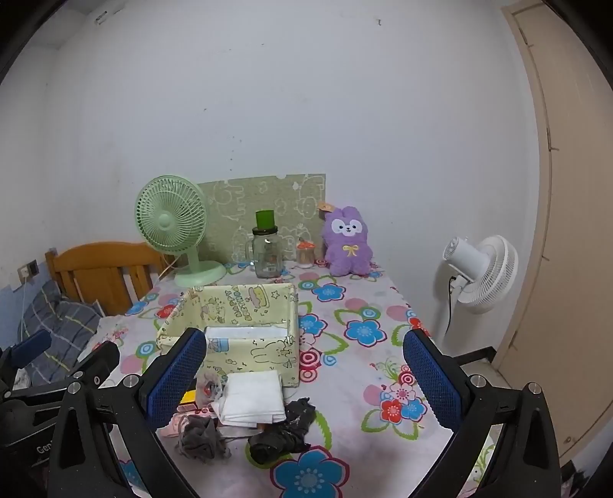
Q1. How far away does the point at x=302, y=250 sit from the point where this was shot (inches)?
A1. 27.1 in

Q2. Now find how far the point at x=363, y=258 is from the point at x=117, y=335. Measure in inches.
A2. 26.0 in

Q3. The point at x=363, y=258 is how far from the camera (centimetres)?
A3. 64.6 cm

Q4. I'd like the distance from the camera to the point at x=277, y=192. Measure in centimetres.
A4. 72.0 cm

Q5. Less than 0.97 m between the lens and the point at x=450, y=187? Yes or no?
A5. Yes

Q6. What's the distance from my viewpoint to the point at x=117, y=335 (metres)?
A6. 0.387 m

